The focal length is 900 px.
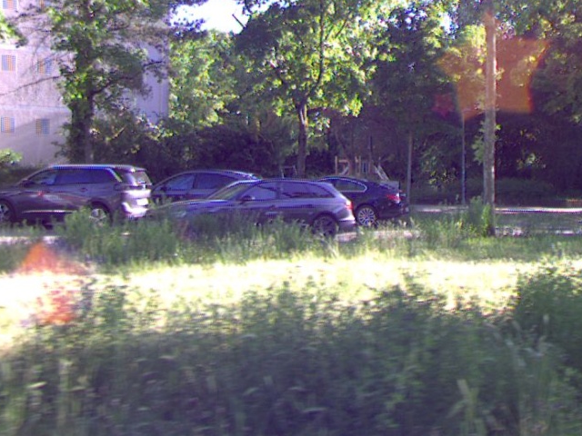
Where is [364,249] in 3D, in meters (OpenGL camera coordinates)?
(1.17, -0.47, -14.19)

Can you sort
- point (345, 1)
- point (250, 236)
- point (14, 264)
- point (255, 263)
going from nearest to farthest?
1. point (14, 264)
2. point (255, 263)
3. point (250, 236)
4. point (345, 1)

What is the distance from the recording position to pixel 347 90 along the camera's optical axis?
107 feet

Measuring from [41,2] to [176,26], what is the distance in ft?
17.0

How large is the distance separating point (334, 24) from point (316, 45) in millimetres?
3857

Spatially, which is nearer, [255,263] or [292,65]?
[255,263]

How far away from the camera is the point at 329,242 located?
14682mm

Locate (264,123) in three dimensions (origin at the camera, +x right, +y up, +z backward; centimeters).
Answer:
(-110, 388, -3778)

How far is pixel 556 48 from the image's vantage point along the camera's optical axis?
32718mm

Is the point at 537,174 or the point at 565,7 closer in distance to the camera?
the point at 565,7

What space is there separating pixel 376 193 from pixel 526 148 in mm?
23385

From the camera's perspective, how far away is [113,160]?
3483 centimetres

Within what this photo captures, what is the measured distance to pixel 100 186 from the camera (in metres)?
22.6

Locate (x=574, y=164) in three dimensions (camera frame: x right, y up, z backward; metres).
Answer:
(15.98, 2.90, -49.93)

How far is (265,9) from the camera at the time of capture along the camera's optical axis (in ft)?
99.3

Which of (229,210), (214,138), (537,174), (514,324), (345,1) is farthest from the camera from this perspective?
(537,174)

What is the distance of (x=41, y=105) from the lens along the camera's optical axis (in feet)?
139

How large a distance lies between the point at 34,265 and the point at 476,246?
7.36 meters

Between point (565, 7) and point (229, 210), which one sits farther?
point (565, 7)

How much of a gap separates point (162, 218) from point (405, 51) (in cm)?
1689

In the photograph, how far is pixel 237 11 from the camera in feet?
96.3

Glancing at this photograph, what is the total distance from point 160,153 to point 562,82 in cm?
1666

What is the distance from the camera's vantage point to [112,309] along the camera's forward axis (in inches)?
190
